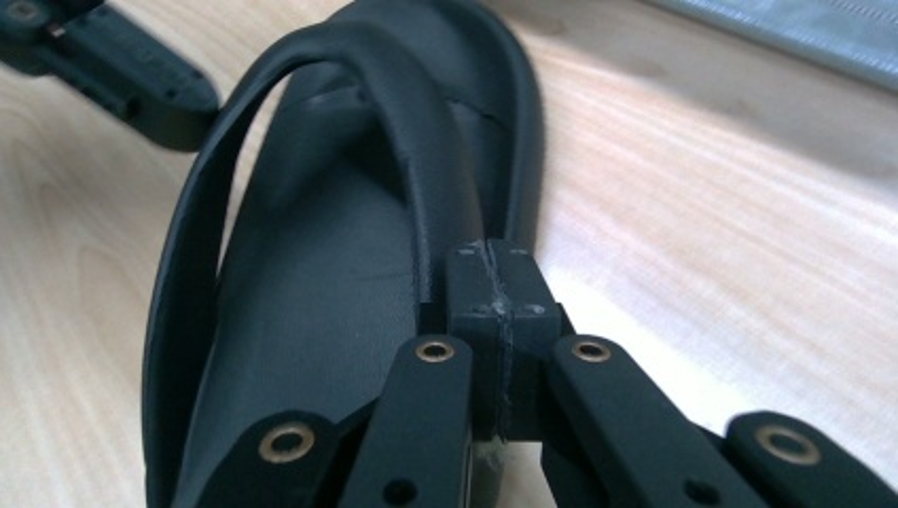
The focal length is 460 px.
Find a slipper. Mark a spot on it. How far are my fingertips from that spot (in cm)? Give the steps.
Where the fingertips would meet: pixel (484, 280), depth ≈ 11.2 cm
Slipper: pixel (384, 75), depth ≈ 11.7 cm
Forward = object depth - fingertip depth = 11.7 - 11.2 = 0.5 cm
Right of the fingertips ≈ -2.5 cm
Down from the fingertips ≈ -5.2 cm
Total distance = √(forward² + right² + down²) = √(0.5² + (-2.5)² + (-5.2)²) = 5.8 cm
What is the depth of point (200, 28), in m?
0.268
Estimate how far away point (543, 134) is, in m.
0.179
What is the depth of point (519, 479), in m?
0.129
